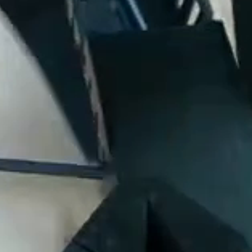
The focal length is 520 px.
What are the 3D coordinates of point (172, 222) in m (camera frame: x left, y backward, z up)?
(-0.007, -0.083, -0.015)

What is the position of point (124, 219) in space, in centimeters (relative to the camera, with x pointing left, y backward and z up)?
(0.0, -8.3, -1.5)

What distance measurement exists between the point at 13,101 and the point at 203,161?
95 mm

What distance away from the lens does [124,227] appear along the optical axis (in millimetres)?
80

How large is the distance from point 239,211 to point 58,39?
0.237ft

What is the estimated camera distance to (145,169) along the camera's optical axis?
15.7 centimetres

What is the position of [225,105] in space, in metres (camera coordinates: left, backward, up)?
(-0.032, -0.171, 0.007)

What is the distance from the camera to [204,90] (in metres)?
0.17

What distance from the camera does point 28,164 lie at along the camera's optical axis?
0.21m

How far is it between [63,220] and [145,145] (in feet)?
0.20

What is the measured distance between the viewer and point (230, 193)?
158 mm

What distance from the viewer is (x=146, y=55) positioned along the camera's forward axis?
0.569 ft

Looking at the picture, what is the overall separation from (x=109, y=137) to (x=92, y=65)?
0.03 meters

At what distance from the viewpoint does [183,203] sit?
9.2cm

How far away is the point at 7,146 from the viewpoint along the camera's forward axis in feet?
0.69

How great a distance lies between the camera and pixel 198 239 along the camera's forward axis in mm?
77
